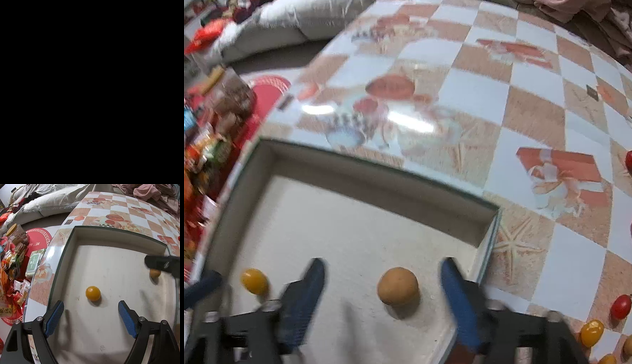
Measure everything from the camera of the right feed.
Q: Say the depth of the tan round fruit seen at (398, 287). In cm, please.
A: I'd say 11.7 centimetres.
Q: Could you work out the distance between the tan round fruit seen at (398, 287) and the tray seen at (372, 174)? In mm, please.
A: Roughly 77 millimetres in a straight line.
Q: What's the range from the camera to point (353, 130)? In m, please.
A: 0.196 metres, roughly.
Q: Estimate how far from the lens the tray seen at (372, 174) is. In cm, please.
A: 15.0 centimetres from the camera.
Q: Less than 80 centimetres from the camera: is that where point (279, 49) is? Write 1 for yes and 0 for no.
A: 0
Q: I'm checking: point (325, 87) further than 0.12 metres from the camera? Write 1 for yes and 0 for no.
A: 1
